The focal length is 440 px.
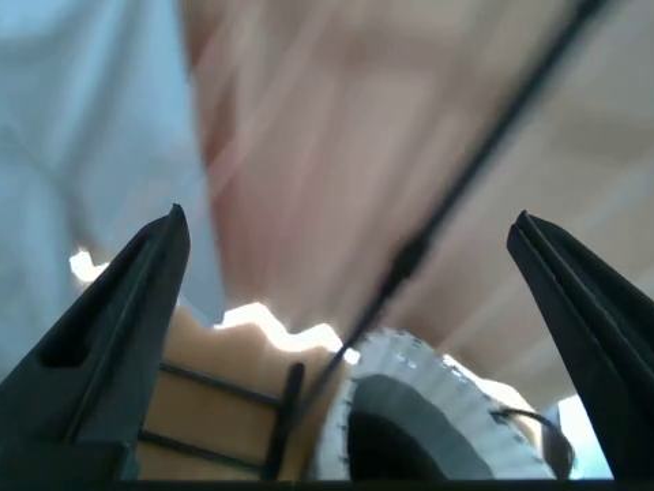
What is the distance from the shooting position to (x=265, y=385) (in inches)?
42.55

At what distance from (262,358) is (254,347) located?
3.5 centimetres

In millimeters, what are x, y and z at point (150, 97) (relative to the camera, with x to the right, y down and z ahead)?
(-178, -150, 442)

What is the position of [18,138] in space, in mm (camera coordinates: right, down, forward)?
(-284, -99, 398)

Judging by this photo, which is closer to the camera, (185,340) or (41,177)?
(41,177)

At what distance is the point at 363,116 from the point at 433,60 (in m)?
0.130

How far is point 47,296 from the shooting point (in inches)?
23.04

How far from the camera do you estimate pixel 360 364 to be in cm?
79.9

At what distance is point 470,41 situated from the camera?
558mm

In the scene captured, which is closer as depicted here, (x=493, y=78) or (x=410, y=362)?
(x=493, y=78)

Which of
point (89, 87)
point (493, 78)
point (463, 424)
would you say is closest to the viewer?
point (89, 87)

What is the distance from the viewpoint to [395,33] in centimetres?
56.0

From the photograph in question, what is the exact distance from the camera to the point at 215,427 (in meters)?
1.004

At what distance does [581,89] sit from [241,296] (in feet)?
2.863

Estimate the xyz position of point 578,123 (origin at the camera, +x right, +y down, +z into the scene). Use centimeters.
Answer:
(36.9, -17.9, 64.3)

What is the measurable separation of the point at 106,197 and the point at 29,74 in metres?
0.190

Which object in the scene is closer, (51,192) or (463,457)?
(51,192)

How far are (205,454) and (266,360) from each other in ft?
0.835

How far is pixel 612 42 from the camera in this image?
54.4 centimetres

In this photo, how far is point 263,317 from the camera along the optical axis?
1167 millimetres

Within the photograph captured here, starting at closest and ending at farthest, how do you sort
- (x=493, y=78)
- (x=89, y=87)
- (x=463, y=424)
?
(x=89, y=87) < (x=493, y=78) < (x=463, y=424)

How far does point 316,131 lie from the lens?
27.50 inches

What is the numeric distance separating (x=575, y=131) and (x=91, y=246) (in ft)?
2.328
